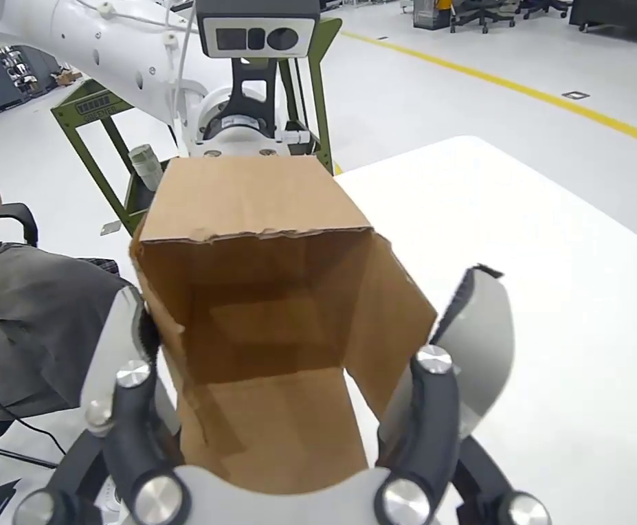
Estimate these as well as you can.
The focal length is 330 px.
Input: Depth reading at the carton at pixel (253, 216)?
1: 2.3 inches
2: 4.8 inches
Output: 2
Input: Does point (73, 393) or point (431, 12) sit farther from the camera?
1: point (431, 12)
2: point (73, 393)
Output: 1
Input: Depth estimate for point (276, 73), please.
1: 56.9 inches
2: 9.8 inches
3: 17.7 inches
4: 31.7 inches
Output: 2
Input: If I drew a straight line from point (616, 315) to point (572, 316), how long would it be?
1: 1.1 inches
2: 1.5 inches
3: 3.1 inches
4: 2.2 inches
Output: 2
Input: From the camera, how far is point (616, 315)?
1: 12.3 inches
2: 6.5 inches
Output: 1
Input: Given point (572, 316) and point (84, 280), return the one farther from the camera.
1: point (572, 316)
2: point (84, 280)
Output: 2
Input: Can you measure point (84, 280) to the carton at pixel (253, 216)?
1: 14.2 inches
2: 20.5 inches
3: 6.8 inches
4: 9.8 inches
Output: 2
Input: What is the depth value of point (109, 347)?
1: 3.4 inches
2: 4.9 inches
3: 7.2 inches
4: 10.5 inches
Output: 1
